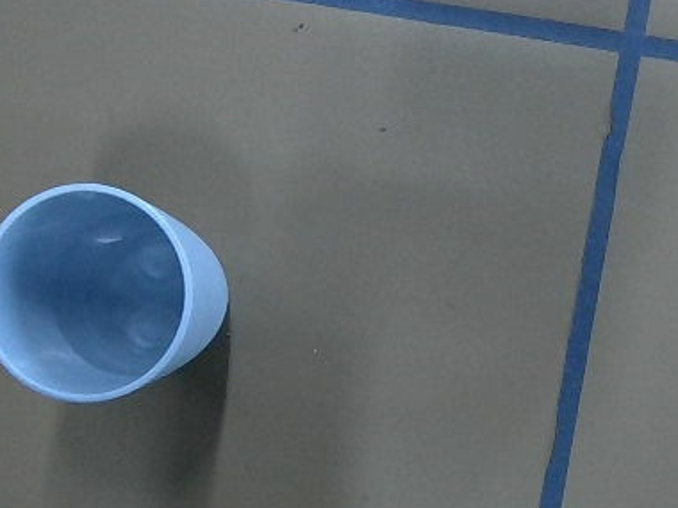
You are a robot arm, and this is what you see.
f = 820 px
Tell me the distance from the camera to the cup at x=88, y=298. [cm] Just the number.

37.7

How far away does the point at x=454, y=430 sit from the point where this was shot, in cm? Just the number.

38.6

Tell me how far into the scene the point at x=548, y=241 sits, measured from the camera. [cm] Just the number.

38.6

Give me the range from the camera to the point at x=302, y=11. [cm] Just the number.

40.5

